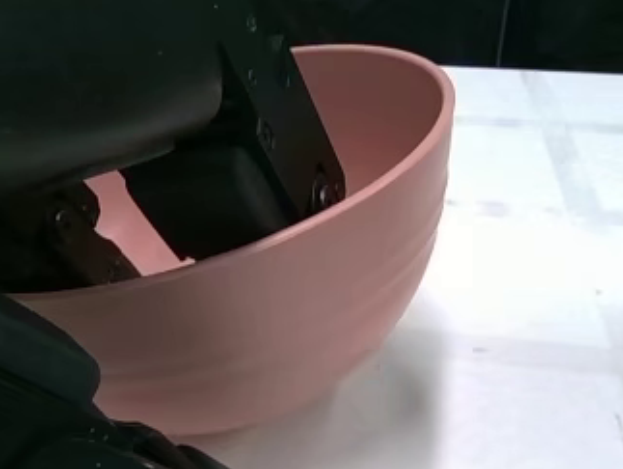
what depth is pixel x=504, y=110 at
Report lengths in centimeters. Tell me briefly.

From the lens, pixel x=504, y=110 is about 41.5 centimeters away.

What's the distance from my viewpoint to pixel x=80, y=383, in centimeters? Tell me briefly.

Measured from the camera, pixel x=80, y=383 is 8.8 centimeters away.

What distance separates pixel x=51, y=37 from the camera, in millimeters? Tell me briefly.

The camera sees pixel x=51, y=37 at a depth of 68 millimeters.

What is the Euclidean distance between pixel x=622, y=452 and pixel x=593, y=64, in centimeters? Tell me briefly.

Pixel x=622, y=452 and pixel x=593, y=64 sit about 63.0 centimeters from each other.

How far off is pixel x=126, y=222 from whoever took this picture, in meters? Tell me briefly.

The camera is separated from pixel x=126, y=222 by 0.224 meters.

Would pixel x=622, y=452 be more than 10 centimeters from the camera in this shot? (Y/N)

Y

